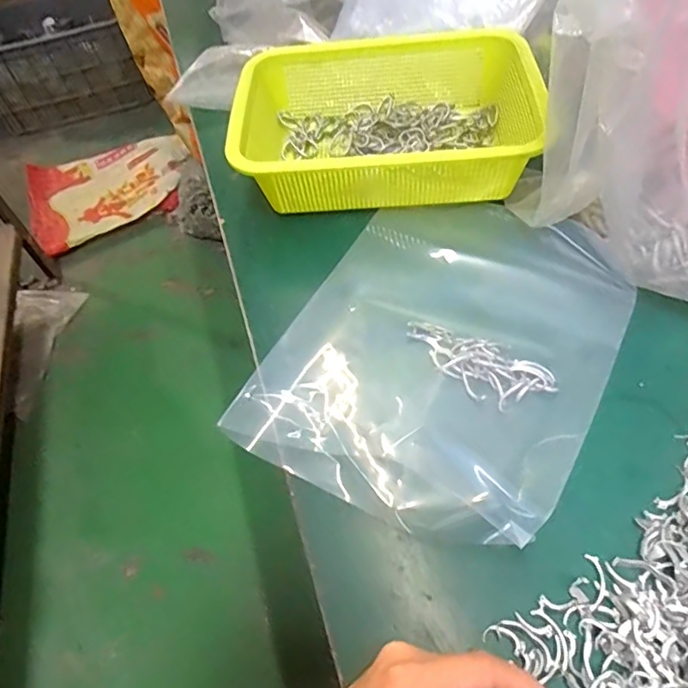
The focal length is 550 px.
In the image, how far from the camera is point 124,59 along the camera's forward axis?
1.655 metres

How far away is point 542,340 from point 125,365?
1.108m

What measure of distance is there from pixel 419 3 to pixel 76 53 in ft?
4.828

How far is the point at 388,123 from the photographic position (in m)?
0.541

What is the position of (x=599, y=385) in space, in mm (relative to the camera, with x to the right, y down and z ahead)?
(175, 29, 378)

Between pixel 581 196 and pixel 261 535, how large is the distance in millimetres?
868

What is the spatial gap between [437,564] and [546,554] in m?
0.064

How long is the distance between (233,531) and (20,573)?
422 millimetres

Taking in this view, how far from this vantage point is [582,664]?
28.6cm

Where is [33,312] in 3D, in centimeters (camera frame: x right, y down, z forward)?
(-81.6, -8.2, 144.7)

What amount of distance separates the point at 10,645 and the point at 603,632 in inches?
43.40

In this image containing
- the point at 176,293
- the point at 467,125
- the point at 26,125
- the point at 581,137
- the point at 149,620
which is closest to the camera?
the point at 581,137

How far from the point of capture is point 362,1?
589 mm

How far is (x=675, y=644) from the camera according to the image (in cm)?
28.2

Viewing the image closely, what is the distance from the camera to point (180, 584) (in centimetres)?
103.5

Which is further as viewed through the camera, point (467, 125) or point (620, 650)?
point (467, 125)

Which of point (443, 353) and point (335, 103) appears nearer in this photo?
point (443, 353)

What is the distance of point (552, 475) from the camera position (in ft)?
1.074

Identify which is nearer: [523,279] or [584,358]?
[584,358]

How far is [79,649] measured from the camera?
0.999 metres

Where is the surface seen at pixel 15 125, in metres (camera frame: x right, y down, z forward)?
(-1.121, -0.744, 1.879)

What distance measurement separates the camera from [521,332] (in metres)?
0.416

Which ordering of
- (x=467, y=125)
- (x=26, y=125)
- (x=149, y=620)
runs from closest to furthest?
(x=467, y=125) < (x=149, y=620) < (x=26, y=125)
